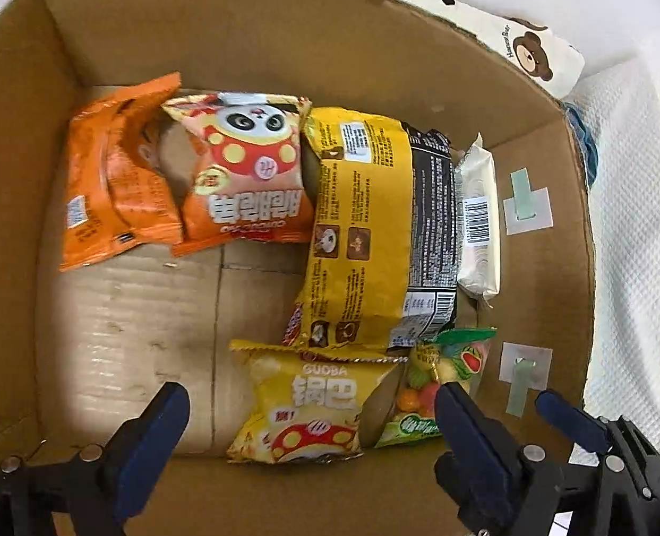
lens-to-surface at x=570, y=245 distance (cm): 17.5
the surface at x=253, y=59 depth value (cm): 15.4
range to the surface at x=193, y=528 (cm): 9.5
sensor-to-surface at x=523, y=192 distance (cm): 21.1
Distance (the surface at x=523, y=192, the surface at x=86, y=308) (cm): 29.8
the surface at x=283, y=273 depth value (cm): 18.5
